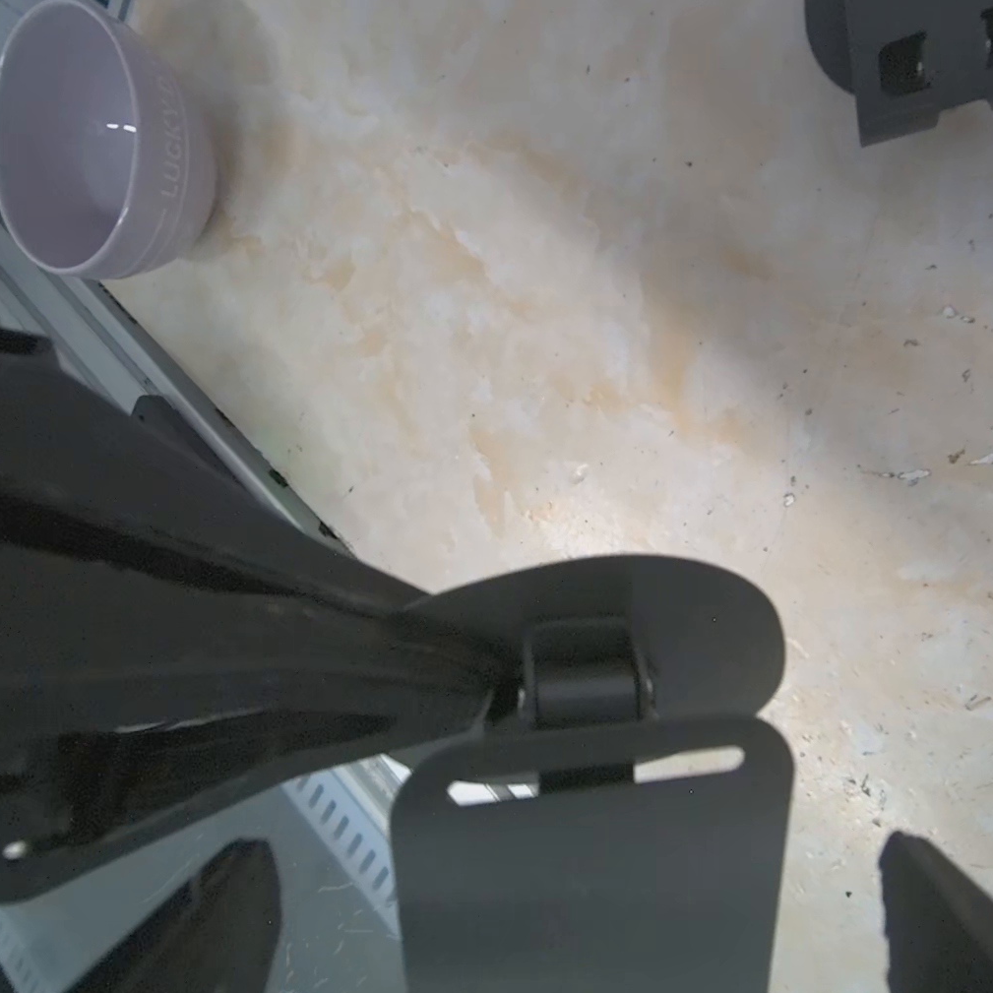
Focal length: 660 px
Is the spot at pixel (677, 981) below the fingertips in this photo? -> yes
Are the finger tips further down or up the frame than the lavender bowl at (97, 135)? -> down
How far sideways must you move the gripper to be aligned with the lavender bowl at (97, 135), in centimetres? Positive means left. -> +26.1
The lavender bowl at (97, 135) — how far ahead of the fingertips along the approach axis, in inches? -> 12.9
